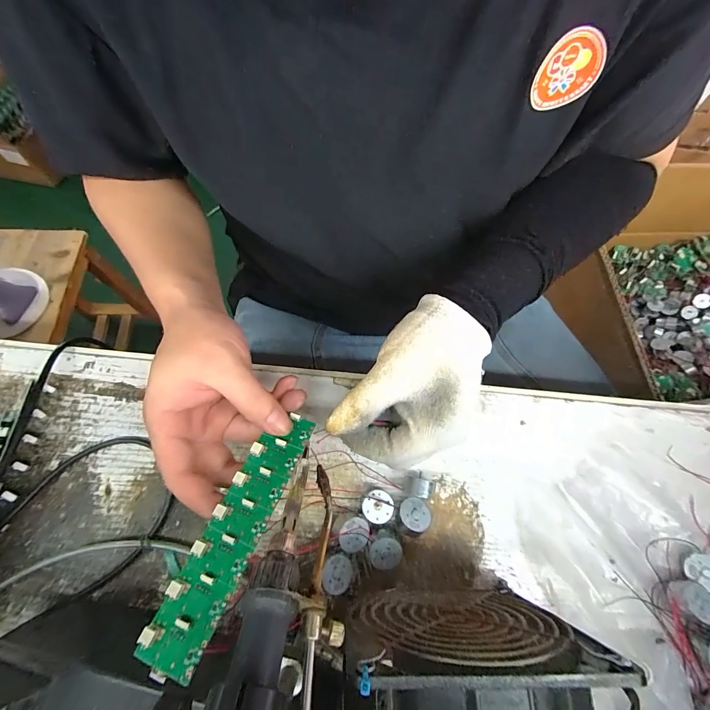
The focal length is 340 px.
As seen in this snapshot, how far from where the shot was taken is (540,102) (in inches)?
8.38

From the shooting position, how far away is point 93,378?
0.945ft

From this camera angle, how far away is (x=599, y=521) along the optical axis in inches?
10.22

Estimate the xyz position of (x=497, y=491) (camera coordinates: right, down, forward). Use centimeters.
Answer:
(11.3, 10.9, 27.0)

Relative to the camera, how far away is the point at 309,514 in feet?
0.850

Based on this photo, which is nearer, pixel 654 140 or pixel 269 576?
pixel 269 576

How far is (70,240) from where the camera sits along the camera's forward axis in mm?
701

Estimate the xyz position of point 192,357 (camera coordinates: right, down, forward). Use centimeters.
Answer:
(-10.1, 0.1, 21.1)

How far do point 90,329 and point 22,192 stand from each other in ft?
1.863

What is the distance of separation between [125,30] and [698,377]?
28.81 inches

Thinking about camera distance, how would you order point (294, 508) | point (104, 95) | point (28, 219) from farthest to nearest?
point (28, 219) → point (104, 95) → point (294, 508)

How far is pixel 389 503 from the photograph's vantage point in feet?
0.830

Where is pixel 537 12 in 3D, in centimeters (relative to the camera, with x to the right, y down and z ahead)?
(9.4, -17.5, 17.4)

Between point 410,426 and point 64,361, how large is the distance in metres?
0.294

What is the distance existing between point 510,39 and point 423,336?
0.543 ft

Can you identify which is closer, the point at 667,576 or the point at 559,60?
the point at 559,60

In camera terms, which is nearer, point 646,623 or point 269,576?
point 269,576

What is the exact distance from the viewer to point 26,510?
0.250 meters

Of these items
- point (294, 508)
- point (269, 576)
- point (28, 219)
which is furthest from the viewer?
point (28, 219)

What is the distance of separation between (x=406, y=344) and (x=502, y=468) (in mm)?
148

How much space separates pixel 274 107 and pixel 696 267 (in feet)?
2.324

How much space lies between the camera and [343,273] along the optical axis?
36.1 cm

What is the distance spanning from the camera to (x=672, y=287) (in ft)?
1.888
